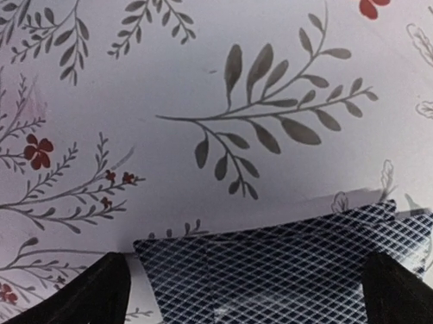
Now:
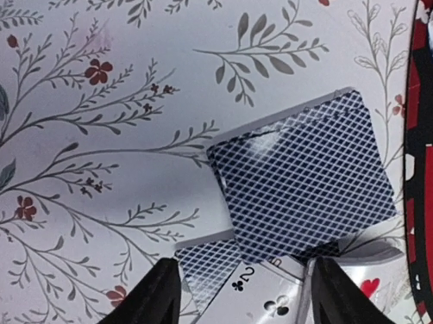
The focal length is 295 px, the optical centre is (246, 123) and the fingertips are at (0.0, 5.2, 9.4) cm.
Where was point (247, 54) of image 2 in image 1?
[244, 118]
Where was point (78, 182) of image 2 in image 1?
[49, 278]
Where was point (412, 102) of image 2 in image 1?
out of view
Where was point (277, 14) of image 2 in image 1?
[291, 42]
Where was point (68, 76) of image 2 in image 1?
[7, 156]
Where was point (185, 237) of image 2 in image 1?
out of view
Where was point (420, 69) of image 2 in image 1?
out of view
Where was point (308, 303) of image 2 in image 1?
out of view
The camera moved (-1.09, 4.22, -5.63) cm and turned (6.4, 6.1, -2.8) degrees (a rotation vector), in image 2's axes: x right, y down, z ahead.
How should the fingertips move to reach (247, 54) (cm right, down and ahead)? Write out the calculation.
In image 1: (244, 118)
Lens distortion: small
Without the rotation = (244, 118) rotated by (-6.4, -6.1, 2.8) degrees = (212, 150)
Parallax in y = 150 - 54 = 96 px
Pixels from centre = 150 - 123 = 27 px
Depth = (focal length * move down - pixels from centre * move ahead) / parallax = (295 * 4.22 - 27 * (-5.63)) / 96 = (1244.9 - (-152.01)) / 96 = 1396.91 / 96 = 14.6 cm
Right of the camera = (x - centre x) * depth / focal length = (247 - 246) * 14.6 / 295 = 0.0 cm
Down from the camera = (y - centre y) * depth / focal length = (54 - 123) * 14.6 / 295 = -3.4 cm
From the fingertips = (right, down, depth) - fingertips = (0.0, -3.4, 14.6) - (0.0, 5.2, 9.4) = (0.0, -8.6, 5.2) cm
Between the fingers? no
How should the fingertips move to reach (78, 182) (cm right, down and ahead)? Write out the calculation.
In image 1: (49, 278)
Lens distortion: too large to triangulate
Depth ~ 13.5 cm
Right of the camera ~ -8.8 cm
Down from the camera ~ 3.1 cm
From the fingertips = (right, down, depth) - fingertips = (-8.8, 3.1, 13.5) - (0.0, 5.2, 9.4) = (-8.8, -2.1, 4.1) cm
Between the fingers? no
